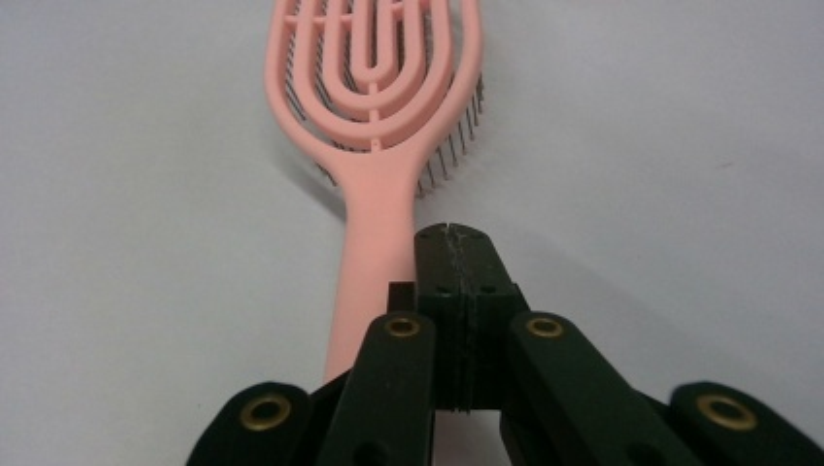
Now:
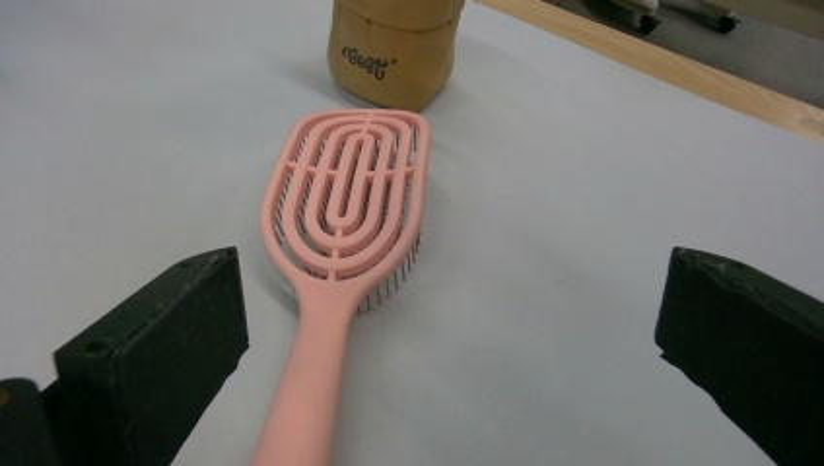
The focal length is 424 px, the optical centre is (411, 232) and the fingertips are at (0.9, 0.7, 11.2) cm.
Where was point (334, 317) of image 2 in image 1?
[390, 193]
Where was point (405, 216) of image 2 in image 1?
[457, 50]
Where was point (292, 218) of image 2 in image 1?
[308, 86]
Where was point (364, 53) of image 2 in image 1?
out of view
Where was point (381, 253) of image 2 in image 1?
[436, 101]
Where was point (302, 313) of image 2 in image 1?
[348, 202]
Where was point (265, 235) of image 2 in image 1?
[278, 115]
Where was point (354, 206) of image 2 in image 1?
[386, 51]
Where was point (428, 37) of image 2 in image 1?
out of view
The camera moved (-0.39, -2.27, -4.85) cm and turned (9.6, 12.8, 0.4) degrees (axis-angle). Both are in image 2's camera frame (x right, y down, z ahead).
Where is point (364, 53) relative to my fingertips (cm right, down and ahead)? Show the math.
In image 1: out of view, so can't triangulate
Depth by eye ≈ 25.0 cm
Right of the camera = (x - centre x) * depth / focal length = (364 - 411) * 25.0 / 424 = -2.8 cm
Down from the camera = (y - centre y) * depth / focal length = (53 - 232) * 25.0 / 424 = -10.6 cm
From the fingertips = (right, down, depth) - fingertips = (-2.8, -10.6, 25.0) - (0.9, 0.7, 11.2) = (-3.7, -11.3, 13.8) cm
Between the fingers? no
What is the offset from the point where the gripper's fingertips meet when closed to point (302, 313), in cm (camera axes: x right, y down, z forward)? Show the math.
In image 1: (348, 202)
Lens distortion: small
Without the rotation = (348, 202) rotated by (-9.6, -12.8, -0.4) degrees = (246, 275)
Shift in x = 246 - 302 = -56 px
Pixels from centre = 246 - 411 = -165 px
Depth = (focal length * move right - pixels from centre * move ahead) / shift = (424 * (-0.39) - (-165) * (-4.85)) / (-56) = (-165.36 - 800.25) / (-56) = -965.61 / (-56) = 17.2 cm
Right of the camera = (x - centre x) * depth / focal length = (302 - 411) * 17.2 / 424 = -4.4 cm
Down from the camera = (y - centre y) * depth / focal length = (313 - 232) * 17.2 / 424 = 3.3 cm
From the fingertips = (right, down, depth) - fingertips = (-4.4, 3.3, 17.2) - (0.9, 0.7, 11.2) = (-5.3, 2.6, 6.0) cm
Between the fingers? no
